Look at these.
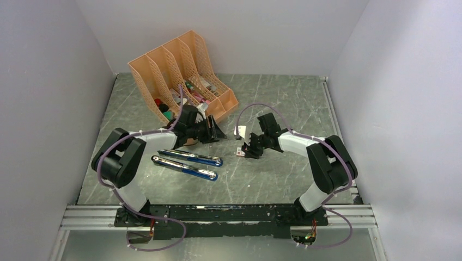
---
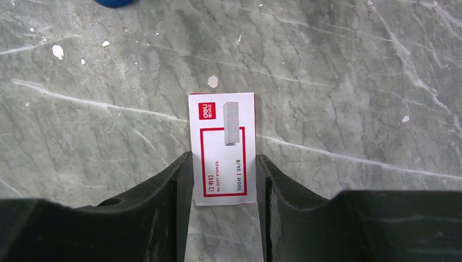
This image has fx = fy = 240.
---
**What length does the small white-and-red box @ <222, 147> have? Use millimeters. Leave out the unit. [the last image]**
68

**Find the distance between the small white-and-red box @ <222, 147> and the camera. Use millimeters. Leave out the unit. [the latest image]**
143

